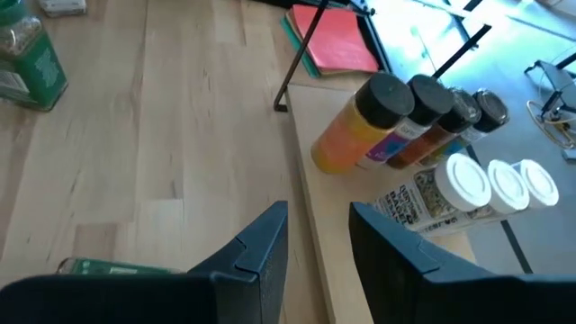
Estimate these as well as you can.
With the camera at the origin and axes x right, y down, z forward, what are the coordinates of the black lid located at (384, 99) in centimetres?
7.1, -5.0, 22.8

